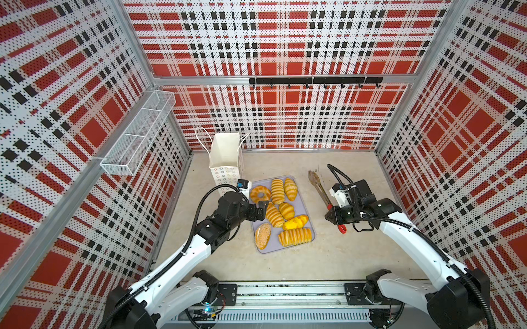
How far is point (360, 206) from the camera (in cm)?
63.8
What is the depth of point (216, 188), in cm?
68.9
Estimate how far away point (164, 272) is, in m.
0.45
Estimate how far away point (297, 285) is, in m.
0.78
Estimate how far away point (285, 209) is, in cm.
93.0
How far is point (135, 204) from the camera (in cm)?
80.7
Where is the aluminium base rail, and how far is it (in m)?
(344, 303), 0.738 m
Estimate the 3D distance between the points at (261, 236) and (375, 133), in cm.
87.7
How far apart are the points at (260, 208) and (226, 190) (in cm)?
29.6
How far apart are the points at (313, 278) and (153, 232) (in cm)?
73.6
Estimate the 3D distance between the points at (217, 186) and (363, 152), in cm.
93.8
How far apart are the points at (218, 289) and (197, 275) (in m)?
0.15
